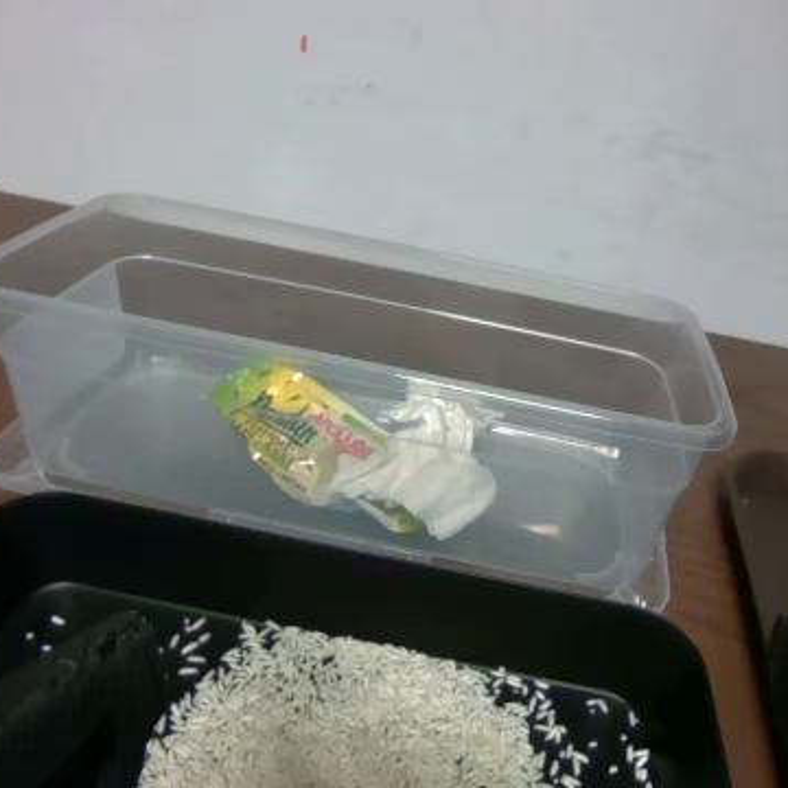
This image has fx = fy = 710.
left or right from the jaws to the shallow black tray at (x=71, y=557)	left
gripper advance needed to reach the shallow black tray at (x=71, y=557) (inches)	6.1
